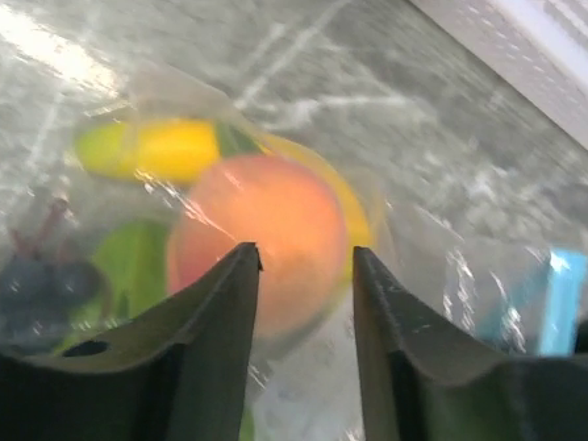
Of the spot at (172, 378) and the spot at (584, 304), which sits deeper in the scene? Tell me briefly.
The spot at (584, 304), by depth.
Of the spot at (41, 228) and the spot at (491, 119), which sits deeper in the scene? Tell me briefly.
The spot at (491, 119), by depth.
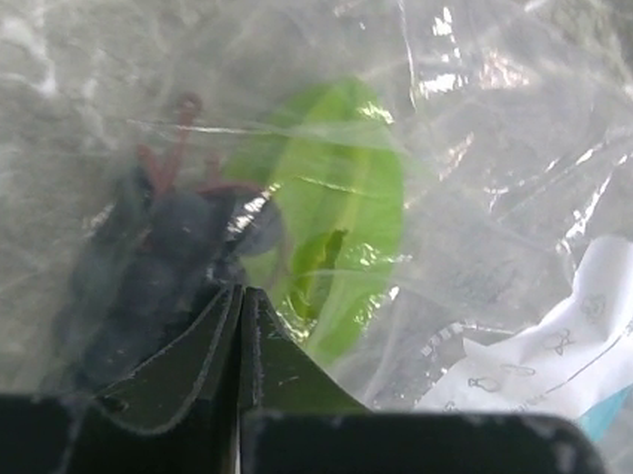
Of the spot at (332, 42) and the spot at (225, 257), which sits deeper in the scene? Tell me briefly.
The spot at (332, 42), by depth.
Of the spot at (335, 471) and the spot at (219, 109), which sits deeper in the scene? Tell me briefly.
The spot at (219, 109), by depth.
